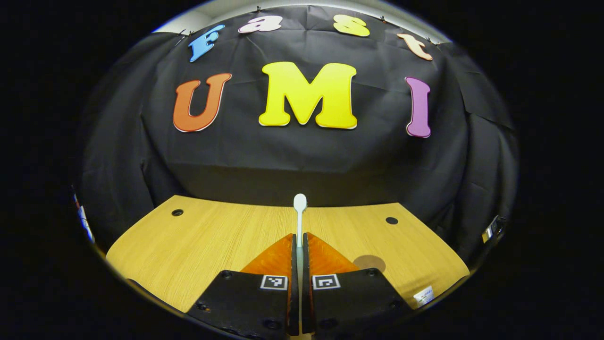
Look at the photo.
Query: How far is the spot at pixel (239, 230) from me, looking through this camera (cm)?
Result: Estimated at 37.7cm.
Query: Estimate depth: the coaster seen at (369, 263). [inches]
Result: Close to 10.6in.
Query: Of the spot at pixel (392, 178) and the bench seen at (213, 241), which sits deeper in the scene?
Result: The spot at pixel (392, 178), it's more distant.
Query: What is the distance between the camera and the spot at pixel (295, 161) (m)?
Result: Its depth is about 0.497m.
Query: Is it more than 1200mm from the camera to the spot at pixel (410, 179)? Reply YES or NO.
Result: NO
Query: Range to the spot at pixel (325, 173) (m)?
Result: Looks like 0.513m.
